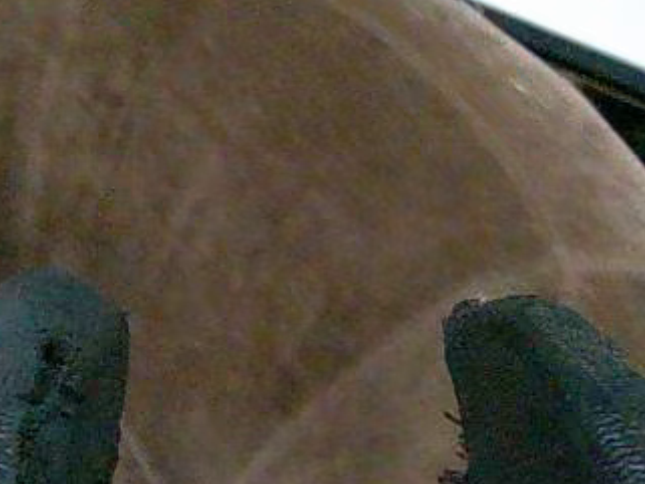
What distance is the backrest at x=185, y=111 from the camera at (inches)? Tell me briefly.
Looks like 22.6 inches.

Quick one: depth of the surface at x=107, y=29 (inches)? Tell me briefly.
Roughly 24.5 inches from the viewpoint.

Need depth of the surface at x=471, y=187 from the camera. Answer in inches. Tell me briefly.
Somewhere near 17.2 inches.

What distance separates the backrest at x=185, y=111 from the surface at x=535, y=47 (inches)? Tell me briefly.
Estimated: 9.8 inches.

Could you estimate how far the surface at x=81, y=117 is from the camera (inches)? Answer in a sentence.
That's 24.7 inches.

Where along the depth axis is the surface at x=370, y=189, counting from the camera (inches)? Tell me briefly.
18.5 inches, roughly.

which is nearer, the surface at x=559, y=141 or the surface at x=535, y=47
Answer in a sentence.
It's the surface at x=559, y=141.

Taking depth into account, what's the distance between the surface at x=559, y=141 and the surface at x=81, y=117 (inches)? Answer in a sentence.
I'd say 14.3 inches.

